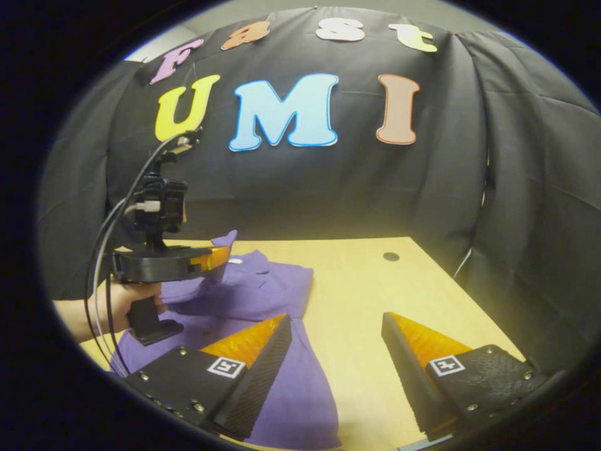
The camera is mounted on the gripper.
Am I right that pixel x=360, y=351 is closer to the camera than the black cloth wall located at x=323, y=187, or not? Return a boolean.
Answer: True
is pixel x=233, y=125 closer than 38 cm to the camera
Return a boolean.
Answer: False
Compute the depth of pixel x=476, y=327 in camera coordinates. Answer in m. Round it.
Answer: Looks like 0.24 m.
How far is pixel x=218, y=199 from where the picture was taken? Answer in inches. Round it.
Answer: 26 in from the camera.
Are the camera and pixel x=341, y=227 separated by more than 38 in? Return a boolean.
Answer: False
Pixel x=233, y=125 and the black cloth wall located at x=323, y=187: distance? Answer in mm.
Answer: approx 391 mm
